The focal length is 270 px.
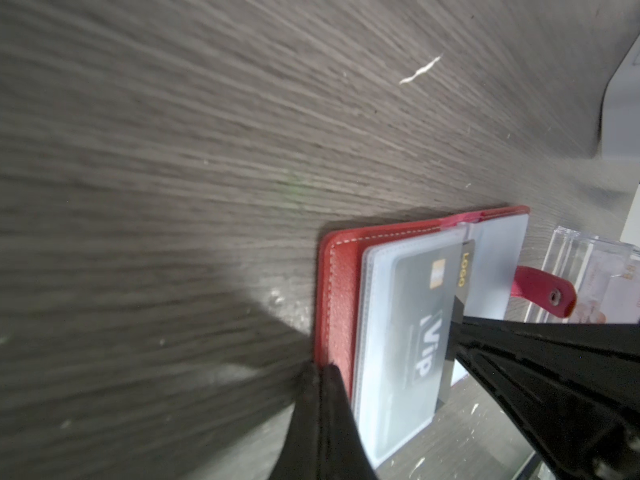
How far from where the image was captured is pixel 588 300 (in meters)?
0.249

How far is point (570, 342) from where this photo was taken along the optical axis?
0.106 meters

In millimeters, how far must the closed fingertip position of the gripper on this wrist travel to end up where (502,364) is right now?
85

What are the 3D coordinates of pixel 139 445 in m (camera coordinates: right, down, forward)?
(-0.043, 0.046, 0.064)

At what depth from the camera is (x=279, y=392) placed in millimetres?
87

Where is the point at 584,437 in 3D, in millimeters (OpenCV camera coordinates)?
(101, 71, 107)

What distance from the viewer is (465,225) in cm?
11.9

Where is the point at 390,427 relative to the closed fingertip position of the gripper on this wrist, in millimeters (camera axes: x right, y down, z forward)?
(31, 23, 16)

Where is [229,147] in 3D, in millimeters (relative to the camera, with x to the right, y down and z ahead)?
(-21, -20, 60)

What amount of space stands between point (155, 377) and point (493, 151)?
6.30 inches

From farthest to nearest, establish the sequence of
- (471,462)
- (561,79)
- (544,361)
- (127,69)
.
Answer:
(471,462), (561,79), (544,361), (127,69)

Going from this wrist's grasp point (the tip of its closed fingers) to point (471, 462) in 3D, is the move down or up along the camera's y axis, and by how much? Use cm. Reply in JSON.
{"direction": "down", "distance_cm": 13.8}

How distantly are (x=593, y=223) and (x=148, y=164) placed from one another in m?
0.454

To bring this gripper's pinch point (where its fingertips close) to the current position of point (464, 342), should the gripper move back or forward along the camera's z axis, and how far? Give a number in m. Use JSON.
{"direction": "forward", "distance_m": 0.030}

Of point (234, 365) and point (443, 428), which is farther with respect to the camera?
point (443, 428)

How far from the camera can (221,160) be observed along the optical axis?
0.060 meters

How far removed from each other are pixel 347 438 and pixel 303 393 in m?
0.018

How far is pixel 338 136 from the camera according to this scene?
7.7 cm

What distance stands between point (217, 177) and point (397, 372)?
0.305ft

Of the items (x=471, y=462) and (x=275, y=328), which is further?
(x=471, y=462)

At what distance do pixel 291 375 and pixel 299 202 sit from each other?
0.053 meters

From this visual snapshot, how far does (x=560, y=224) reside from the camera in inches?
9.56

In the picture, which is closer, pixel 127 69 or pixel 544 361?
pixel 127 69

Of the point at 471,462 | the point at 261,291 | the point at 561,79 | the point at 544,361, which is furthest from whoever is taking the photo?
the point at 471,462

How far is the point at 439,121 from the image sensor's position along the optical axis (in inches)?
4.03

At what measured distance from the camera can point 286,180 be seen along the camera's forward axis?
70 mm

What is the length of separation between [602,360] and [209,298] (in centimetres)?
13.4
